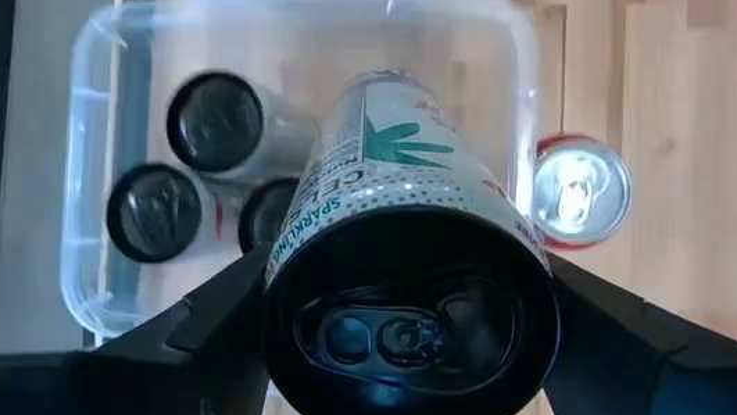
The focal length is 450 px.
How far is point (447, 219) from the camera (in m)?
0.07
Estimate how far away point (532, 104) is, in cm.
21.7
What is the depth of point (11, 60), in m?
1.37
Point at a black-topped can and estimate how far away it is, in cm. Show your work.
Position in the image: (412, 324)
Endpoints: (273, 248), (541, 251)
Apparent span = sqrt((541 - 273)**2 + (251 - 248)**2) = 268 px
Physical span ~ 4.6 cm
Depth = focal length * physical span / apparent span = 450 * 4.6 / 268 = 7.7 cm
